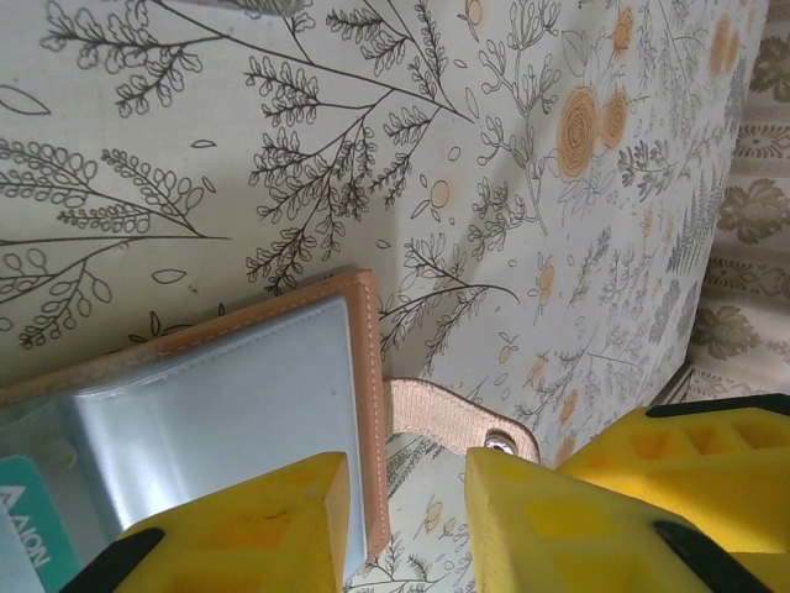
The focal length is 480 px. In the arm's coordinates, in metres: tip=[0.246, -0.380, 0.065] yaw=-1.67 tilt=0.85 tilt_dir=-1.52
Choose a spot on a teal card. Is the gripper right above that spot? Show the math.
Teal card: pixel (22, 535)
Going straight down, the gripper lands at: (293, 407)
Error right in the picture ≈ -0.054 m
Error up in the picture ≈ 0.002 m
Picture right, in the arm's axes = (cos(yaw), sin(yaw)) = (cos(-1.67), sin(-1.67)) = (-0.099, -0.995)
Picture up, in the arm's axes = (-sin(yaw), cos(yaw)) = (0.995, -0.099)
Move = error right · picture right + error up · picture up = -0.054 · (-0.099, -0.995) + 0.002 · (0.995, -0.099) = (0.007, 0.054) m
New position = tip + move = (0.246, -0.380) + (0.007, 0.054) = (0.253, -0.326) m
Distance to move = √(0.007² + 0.054²) = 0.054 m
Lined up (within 0.02 m)? 0.054 ≥ 0.02, so no
